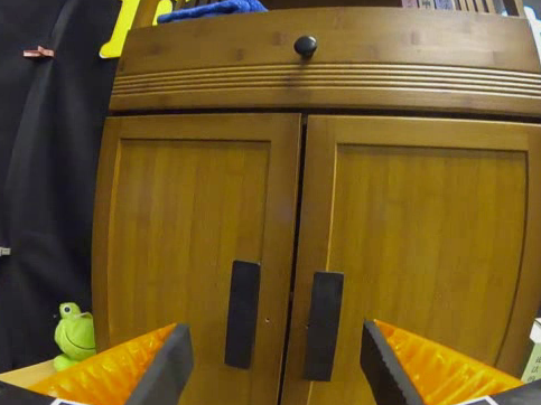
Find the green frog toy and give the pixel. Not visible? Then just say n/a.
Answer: x=74, y=333
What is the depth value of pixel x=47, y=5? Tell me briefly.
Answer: It's roughly 84.7 cm from the lens.
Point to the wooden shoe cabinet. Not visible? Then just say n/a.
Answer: x=328, y=79
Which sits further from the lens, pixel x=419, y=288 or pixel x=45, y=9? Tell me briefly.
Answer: It would be pixel x=45, y=9.
